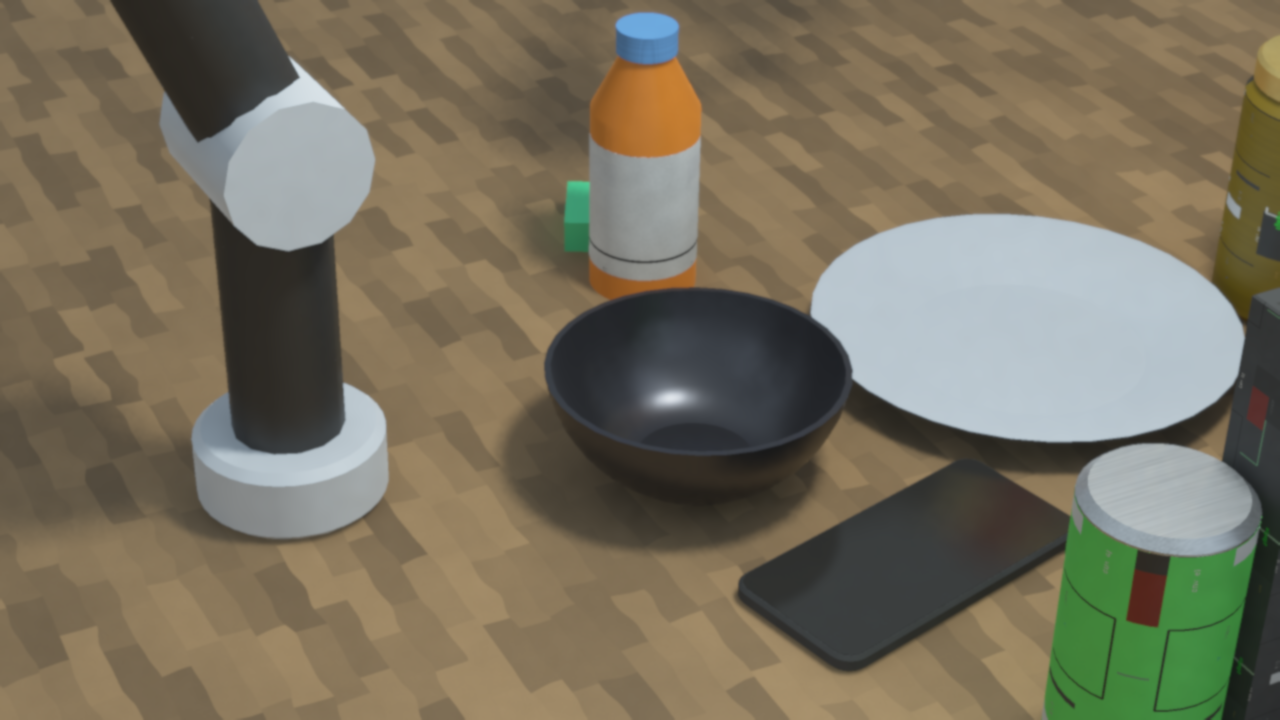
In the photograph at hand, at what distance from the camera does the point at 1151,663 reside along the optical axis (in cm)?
83.1

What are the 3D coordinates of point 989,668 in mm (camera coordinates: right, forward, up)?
(141, 933, -124)

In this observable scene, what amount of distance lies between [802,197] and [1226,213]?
232mm

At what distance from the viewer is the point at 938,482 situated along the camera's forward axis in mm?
1026

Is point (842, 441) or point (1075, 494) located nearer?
point (1075, 494)

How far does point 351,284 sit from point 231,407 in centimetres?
19.3

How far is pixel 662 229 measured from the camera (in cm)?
114.2

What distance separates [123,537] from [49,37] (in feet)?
1.713

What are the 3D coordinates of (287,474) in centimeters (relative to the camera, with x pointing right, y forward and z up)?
(-14.9, 97.8, -4.8)

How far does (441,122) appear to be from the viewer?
1331mm

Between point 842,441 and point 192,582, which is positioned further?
point 842,441

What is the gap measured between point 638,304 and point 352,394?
140 mm

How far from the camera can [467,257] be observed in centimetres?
120.2

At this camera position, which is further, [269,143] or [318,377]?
[318,377]

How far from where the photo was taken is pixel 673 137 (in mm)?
1116

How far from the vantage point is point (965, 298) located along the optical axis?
116.7 cm

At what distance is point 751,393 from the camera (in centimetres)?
107.3
